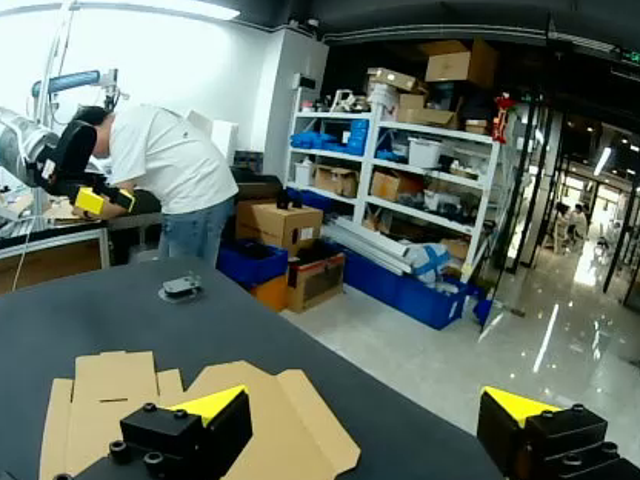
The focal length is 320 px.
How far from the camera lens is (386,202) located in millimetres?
2808

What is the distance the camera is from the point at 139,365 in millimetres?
414

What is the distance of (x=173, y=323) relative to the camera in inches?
21.75

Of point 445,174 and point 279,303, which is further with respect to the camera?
point 445,174

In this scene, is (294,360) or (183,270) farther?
(183,270)

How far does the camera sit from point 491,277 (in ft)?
9.68

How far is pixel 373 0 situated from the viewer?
101.36 inches

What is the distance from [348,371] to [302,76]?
3.78 m

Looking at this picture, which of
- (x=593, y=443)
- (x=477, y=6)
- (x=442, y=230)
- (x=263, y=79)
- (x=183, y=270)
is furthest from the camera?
(x=263, y=79)

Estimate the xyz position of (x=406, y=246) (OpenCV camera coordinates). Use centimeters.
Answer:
(64.7, 4.8, 235.9)

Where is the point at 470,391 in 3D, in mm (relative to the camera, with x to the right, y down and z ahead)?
(805, 822, 1486)

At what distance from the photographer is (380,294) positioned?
8.067 ft

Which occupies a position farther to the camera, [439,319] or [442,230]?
[442,230]

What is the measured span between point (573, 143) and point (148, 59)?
6623 millimetres

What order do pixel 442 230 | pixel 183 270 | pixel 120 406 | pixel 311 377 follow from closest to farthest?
1. pixel 120 406
2. pixel 311 377
3. pixel 183 270
4. pixel 442 230

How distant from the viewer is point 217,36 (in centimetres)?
294.6

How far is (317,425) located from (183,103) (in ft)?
11.20

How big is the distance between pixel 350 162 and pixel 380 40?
1470mm

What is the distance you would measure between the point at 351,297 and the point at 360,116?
1709mm

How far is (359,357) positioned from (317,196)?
1912 mm

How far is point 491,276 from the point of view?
9.818 feet

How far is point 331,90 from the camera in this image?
152.96 inches

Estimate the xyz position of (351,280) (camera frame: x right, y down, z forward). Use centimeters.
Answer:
(26.0, 33.7, 265.5)
